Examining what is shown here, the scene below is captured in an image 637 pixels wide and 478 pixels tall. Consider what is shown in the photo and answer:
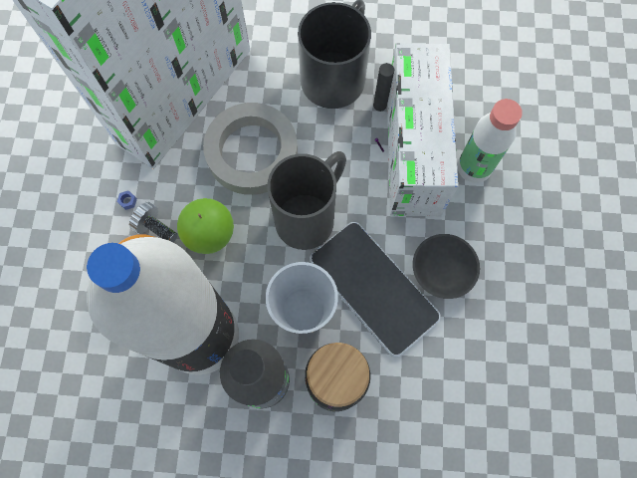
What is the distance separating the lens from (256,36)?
0.81 meters

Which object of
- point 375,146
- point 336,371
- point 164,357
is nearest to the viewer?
point 164,357

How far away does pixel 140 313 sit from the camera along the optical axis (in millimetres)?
422

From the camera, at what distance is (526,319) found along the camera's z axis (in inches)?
27.15

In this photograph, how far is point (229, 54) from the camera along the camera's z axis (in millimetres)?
751

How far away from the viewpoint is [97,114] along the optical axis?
2.205 ft

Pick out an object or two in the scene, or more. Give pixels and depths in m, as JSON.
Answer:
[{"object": "cup", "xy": [302, 297], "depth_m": 0.693}, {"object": "mug", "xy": [305, 195], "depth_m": 0.731}]

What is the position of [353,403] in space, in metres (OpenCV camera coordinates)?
(0.035, 0.161, 0.587)

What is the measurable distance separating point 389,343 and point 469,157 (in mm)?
233

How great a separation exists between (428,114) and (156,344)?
390mm

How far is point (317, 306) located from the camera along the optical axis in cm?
69.0

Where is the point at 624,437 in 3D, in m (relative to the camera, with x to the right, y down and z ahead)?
(0.332, 0.216, 0.651)

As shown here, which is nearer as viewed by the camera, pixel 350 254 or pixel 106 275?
pixel 106 275

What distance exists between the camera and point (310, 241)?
685mm

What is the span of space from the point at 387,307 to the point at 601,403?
0.26 metres

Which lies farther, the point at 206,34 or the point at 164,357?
the point at 206,34

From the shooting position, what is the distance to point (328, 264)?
701 mm

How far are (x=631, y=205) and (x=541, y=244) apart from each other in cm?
12.5
